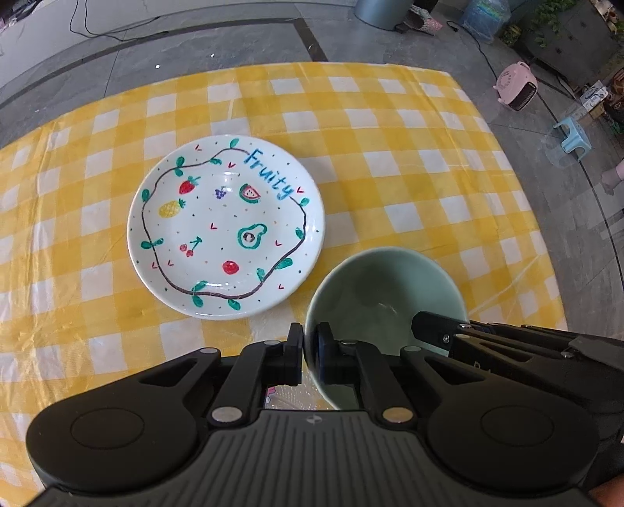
Q1. Along the viewing direction, how far away is the pink heater?
A1. 0.918m.

Q2. How far is the surface at column 432, row 43 to the surface at column 95, row 431?
A2. 1.687m.

Q3. At which pixel can you see a pale green bowl, and how far away, in m?
A3. column 385, row 288, 0.179m

Q4. Give the depth of the white plate relative to the camera.
A4. 0.203m.

Q5. Depth of the yellow checked tablecloth located at column 390, row 175 from the viewer?
A5. 0.251m.

Q6. In three-dimensional space, how far apart are the surface at column 247, row 278 and the surface at column 359, row 161?
A6. 0.143m.

